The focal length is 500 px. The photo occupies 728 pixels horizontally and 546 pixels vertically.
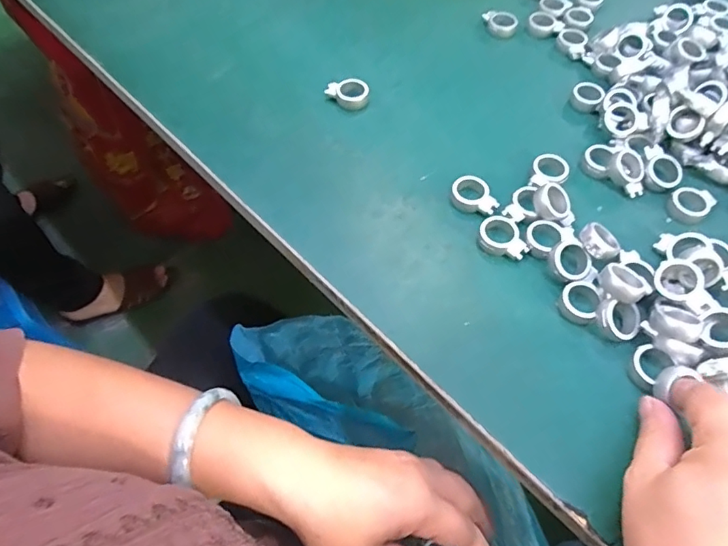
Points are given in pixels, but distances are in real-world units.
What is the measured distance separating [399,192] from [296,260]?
8.8 cm

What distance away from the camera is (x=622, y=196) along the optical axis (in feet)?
1.14

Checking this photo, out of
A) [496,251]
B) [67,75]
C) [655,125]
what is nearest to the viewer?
[496,251]

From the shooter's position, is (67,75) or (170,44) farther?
(67,75)

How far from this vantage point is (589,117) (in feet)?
1.29

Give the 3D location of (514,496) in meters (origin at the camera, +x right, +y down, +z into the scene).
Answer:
(0.104, 0.154, 0.337)

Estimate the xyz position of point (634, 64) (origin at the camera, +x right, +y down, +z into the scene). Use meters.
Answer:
(0.220, -0.169, 0.393)

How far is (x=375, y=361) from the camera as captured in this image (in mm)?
469

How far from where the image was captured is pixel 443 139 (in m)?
0.38

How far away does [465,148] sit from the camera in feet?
1.22

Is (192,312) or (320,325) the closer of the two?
(320,325)

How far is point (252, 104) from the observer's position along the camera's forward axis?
0.41 metres

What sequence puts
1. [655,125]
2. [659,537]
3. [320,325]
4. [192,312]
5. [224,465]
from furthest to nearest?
1. [192,312]
2. [320,325]
3. [655,125]
4. [224,465]
5. [659,537]

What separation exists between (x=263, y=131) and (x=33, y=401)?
0.23 metres

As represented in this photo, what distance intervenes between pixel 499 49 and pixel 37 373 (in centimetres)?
42.6

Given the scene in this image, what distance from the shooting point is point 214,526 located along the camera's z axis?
0.758 ft

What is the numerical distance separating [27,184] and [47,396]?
1.15 m

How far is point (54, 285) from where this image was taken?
985 mm

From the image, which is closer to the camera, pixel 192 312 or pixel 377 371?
pixel 377 371

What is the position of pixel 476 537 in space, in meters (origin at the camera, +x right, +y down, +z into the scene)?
(0.066, 0.155, 0.289)

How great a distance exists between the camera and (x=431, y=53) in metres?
0.44

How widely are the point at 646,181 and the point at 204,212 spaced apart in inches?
38.32

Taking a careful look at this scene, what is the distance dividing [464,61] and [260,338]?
12.22 inches
